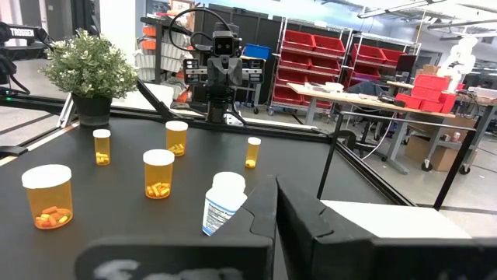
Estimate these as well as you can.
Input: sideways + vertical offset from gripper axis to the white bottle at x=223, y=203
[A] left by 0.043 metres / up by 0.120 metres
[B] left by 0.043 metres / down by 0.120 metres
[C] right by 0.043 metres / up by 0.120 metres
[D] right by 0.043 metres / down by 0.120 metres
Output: B
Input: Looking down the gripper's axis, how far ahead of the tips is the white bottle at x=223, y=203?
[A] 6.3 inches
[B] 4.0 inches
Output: A
